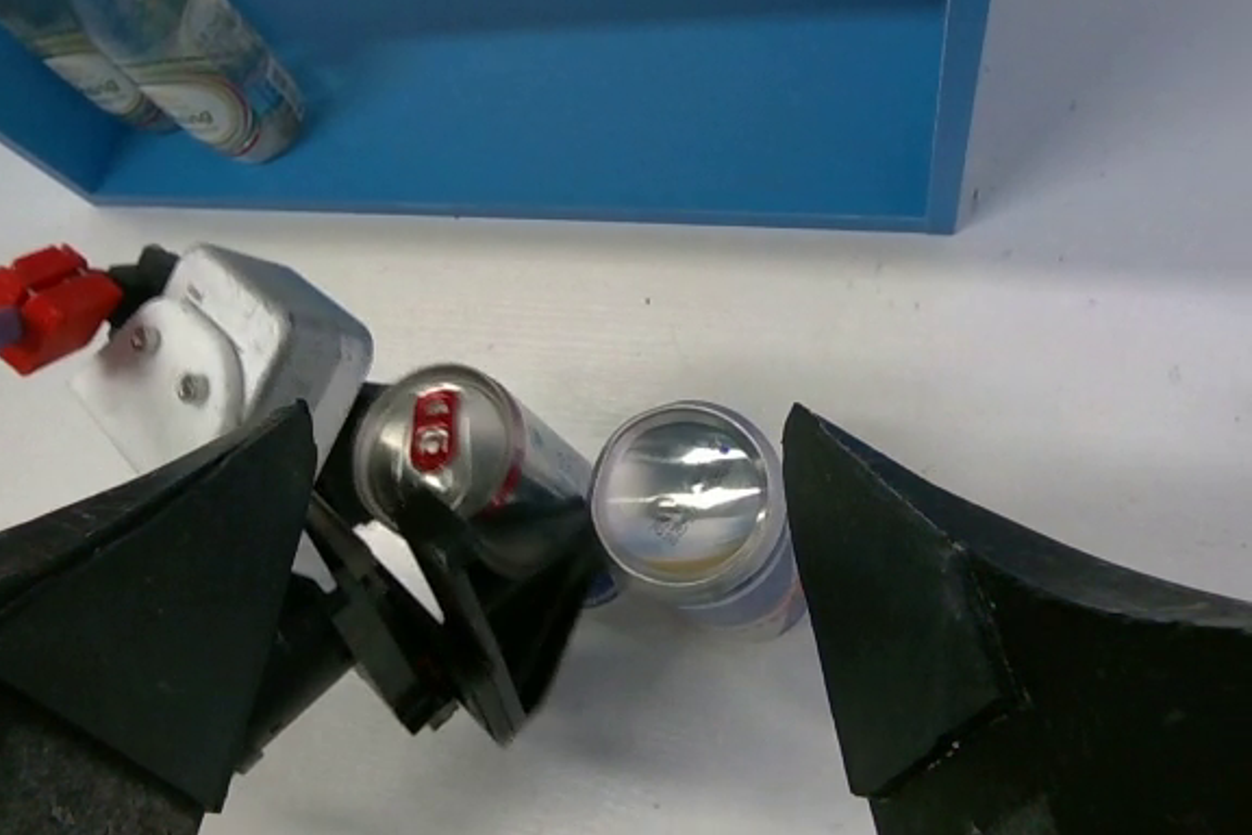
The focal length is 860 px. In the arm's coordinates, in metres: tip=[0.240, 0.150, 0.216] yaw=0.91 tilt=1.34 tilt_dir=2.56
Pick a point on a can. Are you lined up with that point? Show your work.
Can: at (448, 433)
Where the gripper would land if lowered straight down: (746, 600)
Error right in the picture ≈ -0.056 m
Error up in the picture ≈ 0.028 m
Picture right, in the arm's axes = (cos(yaw), sin(yaw)) = (cos(0.91), sin(0.91)) = (0.614, 0.790)
Picture up, in the arm's axes = (-sin(yaw), cos(yaw)) = (-0.790, 0.614)
Move = error right × picture right + error up × picture up = -0.056 × (0.614, 0.790) + 0.028 × (-0.790, 0.614) = (-0.057, -0.027) m
New position = tip + move = (0.240, 0.150) + (-0.057, -0.027) = (0.183, 0.123) m
Distance to move = √((-0.057)² + (-0.027)²) = 0.063 m
Lined up (within 0.02 m)? 0.063 ≥ 0.02, so no
